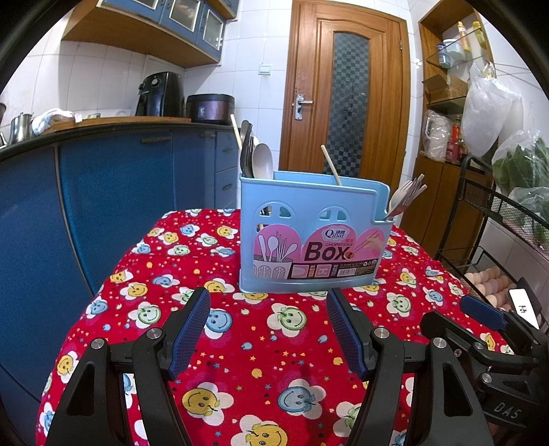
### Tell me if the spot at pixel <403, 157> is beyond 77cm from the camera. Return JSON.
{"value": true}

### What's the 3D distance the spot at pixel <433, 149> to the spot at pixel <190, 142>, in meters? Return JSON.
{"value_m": 1.309}

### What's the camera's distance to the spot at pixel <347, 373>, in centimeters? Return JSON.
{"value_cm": 15.0}

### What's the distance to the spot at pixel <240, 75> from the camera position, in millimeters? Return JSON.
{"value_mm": 1185}

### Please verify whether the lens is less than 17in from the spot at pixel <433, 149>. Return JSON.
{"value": false}

